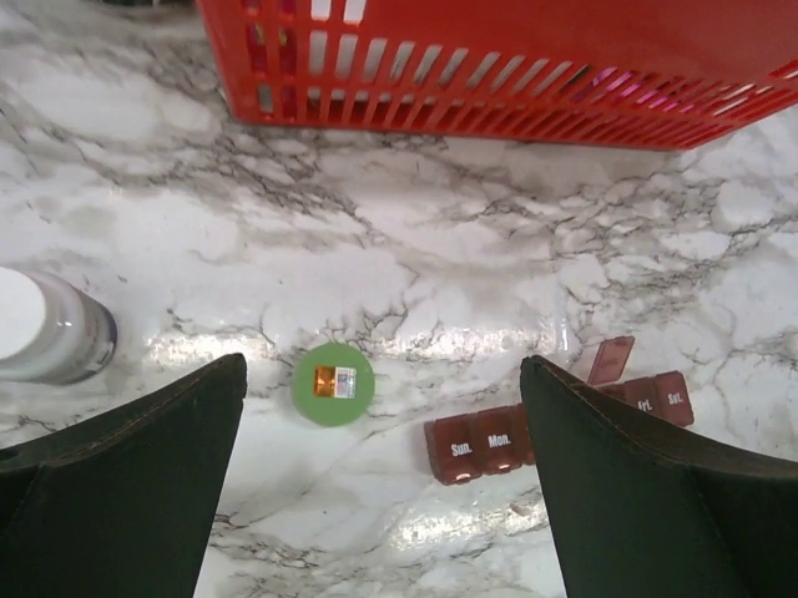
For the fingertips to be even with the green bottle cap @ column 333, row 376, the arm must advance 3 in.
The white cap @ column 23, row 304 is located 6 in from the end effector's fingertips.
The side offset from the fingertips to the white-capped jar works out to 6 in to the left.
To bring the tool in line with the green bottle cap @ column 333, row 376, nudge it left.
